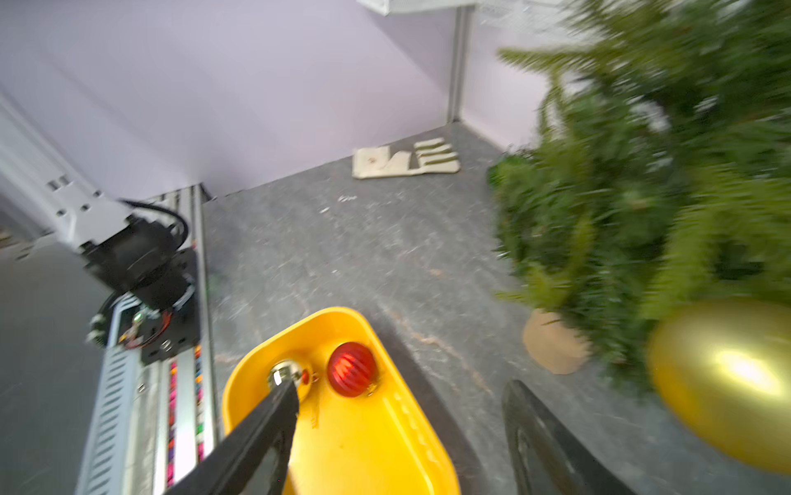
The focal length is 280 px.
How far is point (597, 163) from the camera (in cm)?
17.6
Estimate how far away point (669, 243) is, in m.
0.155
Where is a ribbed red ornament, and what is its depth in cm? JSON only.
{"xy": [352, 365], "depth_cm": 31.8}
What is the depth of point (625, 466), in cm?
29.0
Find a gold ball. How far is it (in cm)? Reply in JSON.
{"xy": [718, 359], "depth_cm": 10.8}
